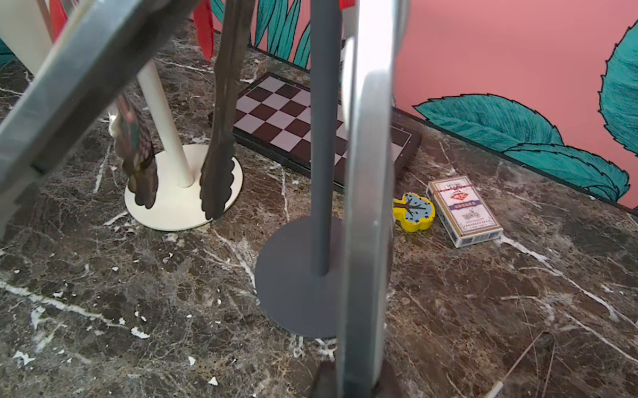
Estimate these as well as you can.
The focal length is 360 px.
Question: If I'm looking through this camera, how far away is the spot at pixel column 429, row 35 in centimetres? Number only.
Answer: 53.6

Question: If I'm looking through this camera, how far away is the spot at pixel column 539, row 157 in centimetres? Number only.
Answer: 54.0

Question: If I'm looking through this camera, how far away is the spot at pixel column 428, row 117 in centimetres? Number only.
Answer: 61.9

Question: If I'm looking through this camera, how far away is the spot at pixel column 346, row 360 in centimetres? Number only.
Answer: 7.7

Question: If I'm looking through this camera, how far away is the spot at pixel column 77, row 378 in centimetres? Number only.
Answer: 33.9

Question: If I'm looking through this camera, how far away is the spot at pixel column 27, row 286 in centimetres? Number only.
Answer: 39.0

Question: Guess how far the spot at pixel column 564, row 207 is from the lens. I need it in centimetres. Number only.
Answer: 47.0

Question: Distance from the spot at pixel column 428, row 117 to the spot at pixel column 27, row 286 in centimetres? Number only.
Answer: 58.0

